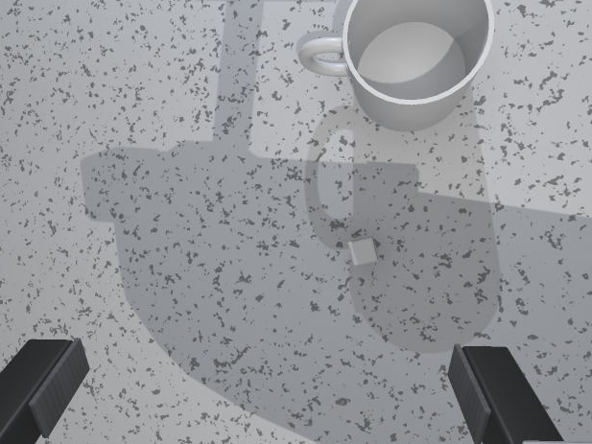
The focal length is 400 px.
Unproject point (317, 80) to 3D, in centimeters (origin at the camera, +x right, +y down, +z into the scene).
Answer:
(1.8, -12.2, 34.8)

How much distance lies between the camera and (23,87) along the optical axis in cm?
41.7

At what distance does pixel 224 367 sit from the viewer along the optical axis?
369mm

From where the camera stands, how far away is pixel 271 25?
35.7cm

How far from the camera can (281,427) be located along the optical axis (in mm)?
357

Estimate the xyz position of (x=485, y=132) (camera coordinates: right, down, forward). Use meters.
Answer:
(0.150, -0.071, 0.318)

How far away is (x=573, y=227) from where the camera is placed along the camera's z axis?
0.999 ft

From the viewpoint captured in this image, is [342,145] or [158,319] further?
[158,319]

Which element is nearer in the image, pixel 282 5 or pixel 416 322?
pixel 416 322

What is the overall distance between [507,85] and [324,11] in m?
0.162

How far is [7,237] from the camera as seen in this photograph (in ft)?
1.387

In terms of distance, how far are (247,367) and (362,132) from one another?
0.755 feet

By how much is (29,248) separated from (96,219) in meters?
0.085

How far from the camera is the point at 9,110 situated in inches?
16.58

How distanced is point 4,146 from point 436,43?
432 mm

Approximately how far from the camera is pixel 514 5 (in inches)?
12.30

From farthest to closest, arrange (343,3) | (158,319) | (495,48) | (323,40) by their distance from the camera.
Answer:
(158,319)
(343,3)
(495,48)
(323,40)
